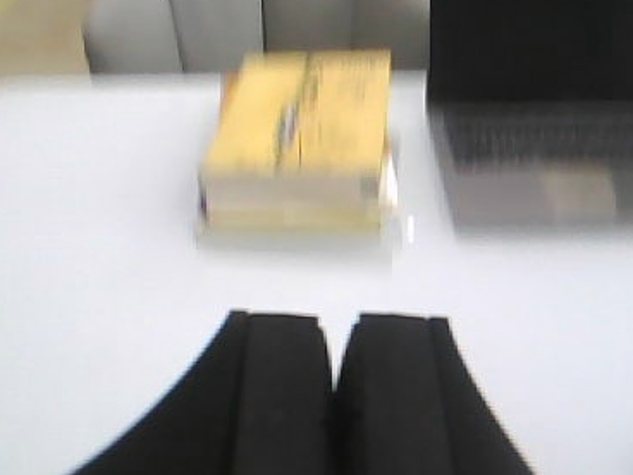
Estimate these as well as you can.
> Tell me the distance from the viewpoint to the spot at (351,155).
26.7 inches
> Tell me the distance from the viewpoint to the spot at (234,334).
4.3 inches
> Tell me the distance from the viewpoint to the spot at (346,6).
45.9 inches
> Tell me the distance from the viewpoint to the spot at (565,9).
31.7 inches
